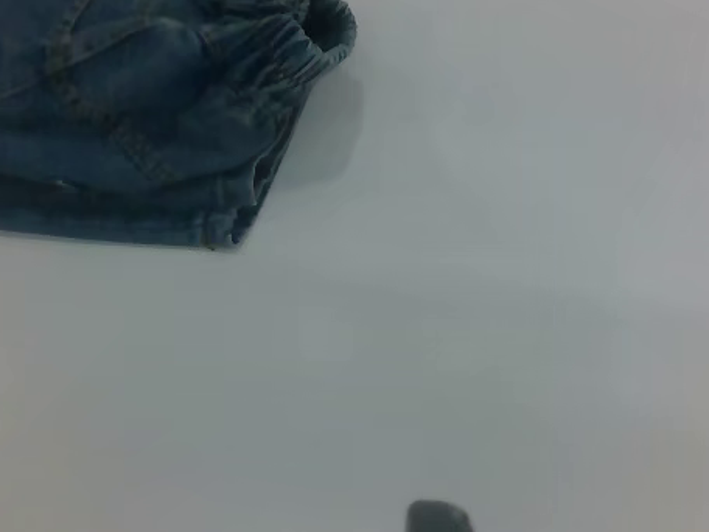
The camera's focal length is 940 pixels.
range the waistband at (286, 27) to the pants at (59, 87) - 113 mm
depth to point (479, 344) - 442 mm
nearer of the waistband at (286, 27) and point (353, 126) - The waistband at (286, 27)
